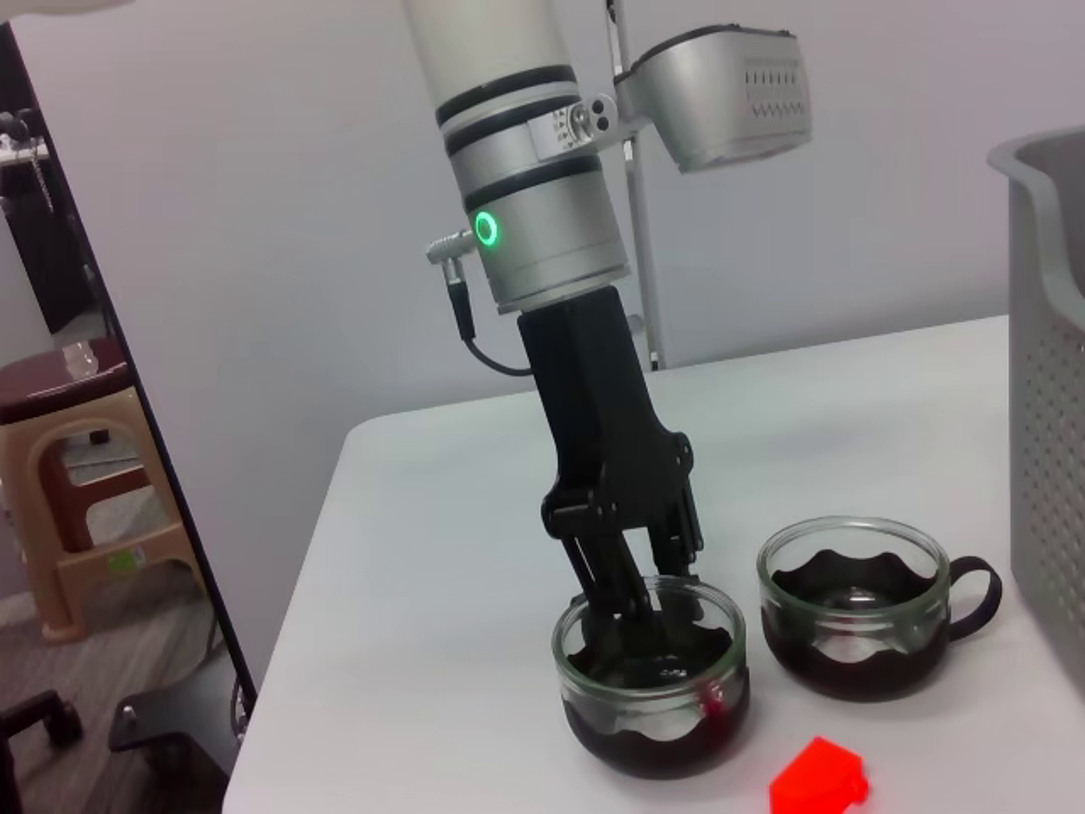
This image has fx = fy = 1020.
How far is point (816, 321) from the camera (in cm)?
74.1
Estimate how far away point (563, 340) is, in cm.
37.4
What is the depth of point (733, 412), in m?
0.662
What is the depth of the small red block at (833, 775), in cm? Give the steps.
Physical size ≈ 3.0 cm
Edges: (778, 775), (863, 775)
Apparent size = 863 - 778 = 85 px
Distance = focal length × physical size / apparent size = 1020 × 3.0 / 85 = 36.0 cm
